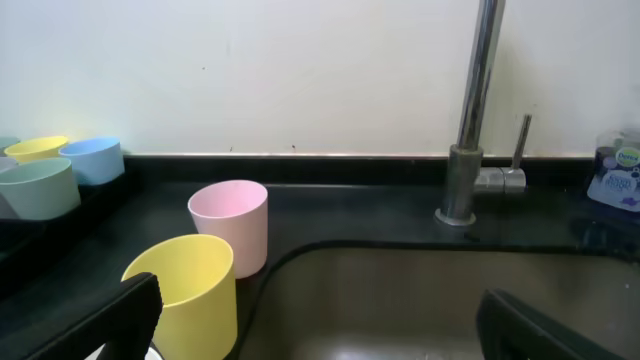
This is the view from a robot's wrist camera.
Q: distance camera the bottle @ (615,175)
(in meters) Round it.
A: 0.35
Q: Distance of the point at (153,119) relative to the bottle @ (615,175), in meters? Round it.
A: 0.58
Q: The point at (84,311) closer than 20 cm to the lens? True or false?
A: True.
